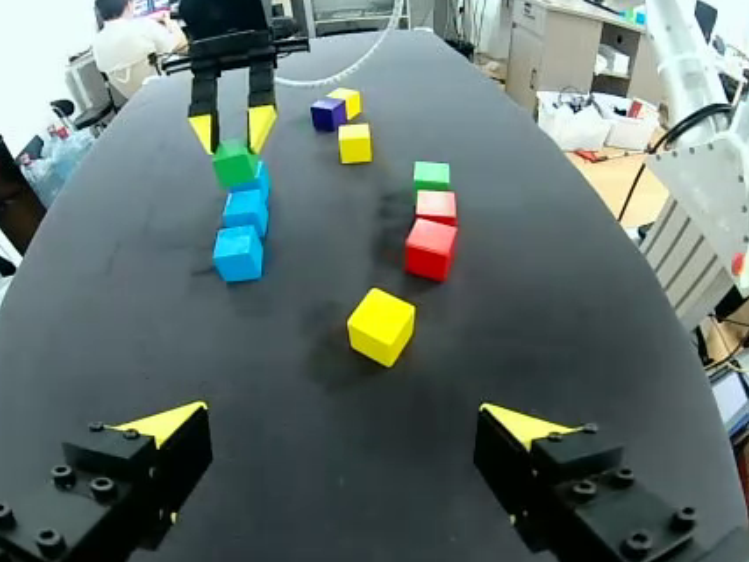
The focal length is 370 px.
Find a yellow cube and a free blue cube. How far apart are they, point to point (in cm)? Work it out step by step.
Yellow cube: at (381, 324), depth ≈ 21.3 cm
Free blue cube: at (237, 257), depth ≈ 26.5 cm
Offset across the image ≈ 10.8 cm
Depth offset = 26.5 − 21.3 = 5.2 cm
Distance = √(offset across the image² + depth offset²) = √(10.8² + 5.2²) = 12.0 cm
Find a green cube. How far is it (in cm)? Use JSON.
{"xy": [237, 165], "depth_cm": 28.3}
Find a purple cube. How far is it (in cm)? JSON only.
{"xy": [330, 113], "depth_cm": 39.8}
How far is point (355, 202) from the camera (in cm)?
33.0
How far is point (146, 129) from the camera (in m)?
0.51
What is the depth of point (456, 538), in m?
0.15
